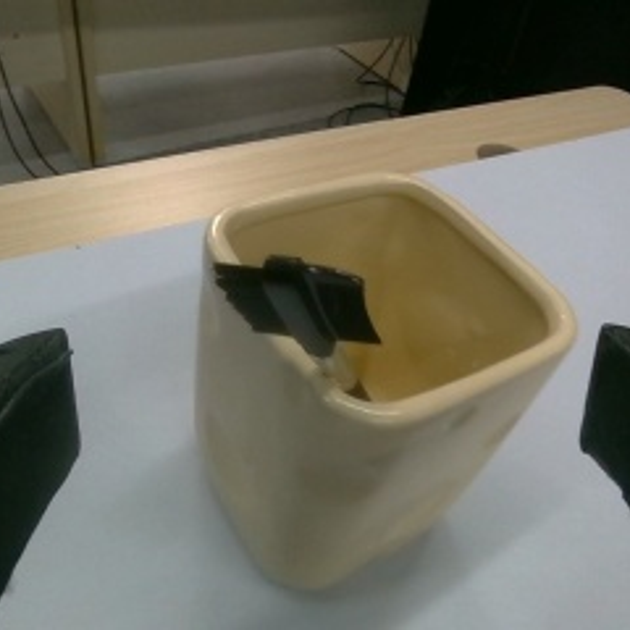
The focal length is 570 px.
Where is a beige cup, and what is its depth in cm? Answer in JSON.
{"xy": [339, 468], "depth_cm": 13.1}
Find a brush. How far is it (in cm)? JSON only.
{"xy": [297, 297], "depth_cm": 9.0}
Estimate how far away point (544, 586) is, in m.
0.208
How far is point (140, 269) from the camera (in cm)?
29.6
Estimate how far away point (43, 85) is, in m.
1.283
